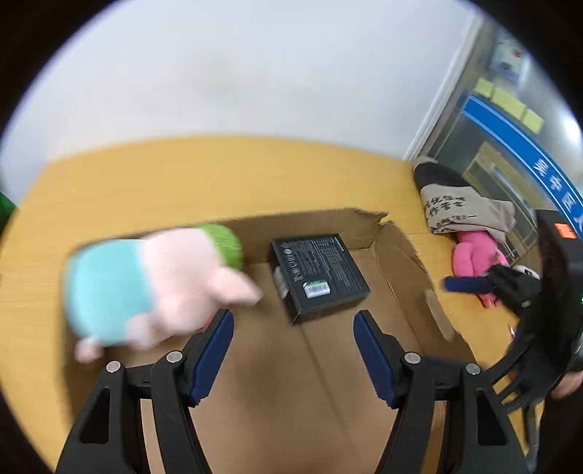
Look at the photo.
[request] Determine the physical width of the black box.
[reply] approx. 10.1 cm
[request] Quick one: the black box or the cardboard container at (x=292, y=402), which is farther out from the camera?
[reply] the black box
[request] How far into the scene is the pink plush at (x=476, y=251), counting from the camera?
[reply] approx. 38.9 cm
